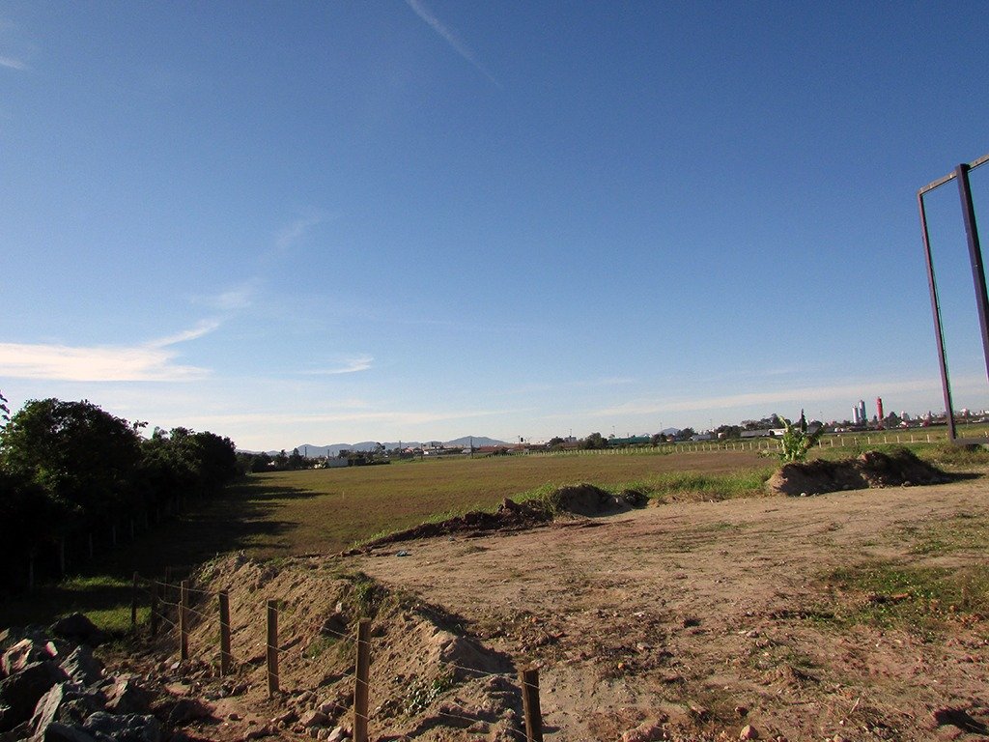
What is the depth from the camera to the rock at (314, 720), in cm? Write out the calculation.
Edge pixels: (299, 720), (329, 717)
Actual size across the view: about 36.6 cm
Size in pixels = sqrt((329 - 299)^2 + (720 - 717)^2) = 30 px
Focal length: about 650 px
Depth = focal length * actual size / size in pixels = 650 * 36.6 / 30 = 793.0 cm
